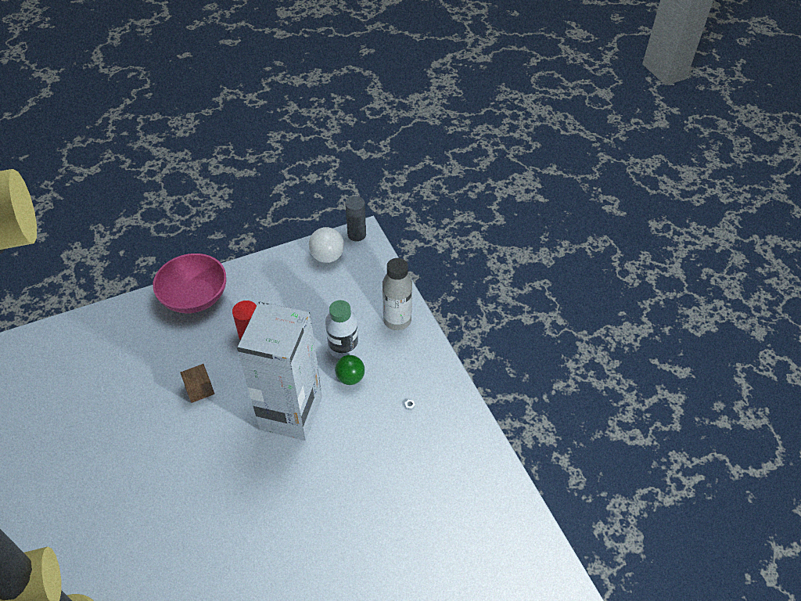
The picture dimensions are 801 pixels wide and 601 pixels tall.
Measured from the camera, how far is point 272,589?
0.934 m

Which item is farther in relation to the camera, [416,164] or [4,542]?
[416,164]

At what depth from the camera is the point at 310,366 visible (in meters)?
1.006

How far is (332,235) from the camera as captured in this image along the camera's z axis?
4.021 ft

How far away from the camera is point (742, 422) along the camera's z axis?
203.5cm

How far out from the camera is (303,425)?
102.7 centimetres

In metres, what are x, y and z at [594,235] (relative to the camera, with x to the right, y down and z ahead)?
(0.611, -0.206, 2.457)

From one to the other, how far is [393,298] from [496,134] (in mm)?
1784

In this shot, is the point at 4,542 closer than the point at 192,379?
Yes

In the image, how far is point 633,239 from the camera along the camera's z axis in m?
2.445

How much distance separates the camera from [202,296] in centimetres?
121.2

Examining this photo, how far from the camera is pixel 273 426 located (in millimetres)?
1050

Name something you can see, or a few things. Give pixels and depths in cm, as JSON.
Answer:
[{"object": "cylinder", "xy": [356, 218], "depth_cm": 125.0}, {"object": "bottle", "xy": [342, 329], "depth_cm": 109.2}]

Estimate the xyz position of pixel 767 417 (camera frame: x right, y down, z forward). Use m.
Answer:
(0.965, 0.307, 2.045)

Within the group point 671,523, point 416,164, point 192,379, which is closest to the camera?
point 192,379

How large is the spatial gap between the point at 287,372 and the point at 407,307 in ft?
0.883

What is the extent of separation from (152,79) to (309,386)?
2.317 metres

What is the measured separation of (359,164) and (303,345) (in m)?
1.787
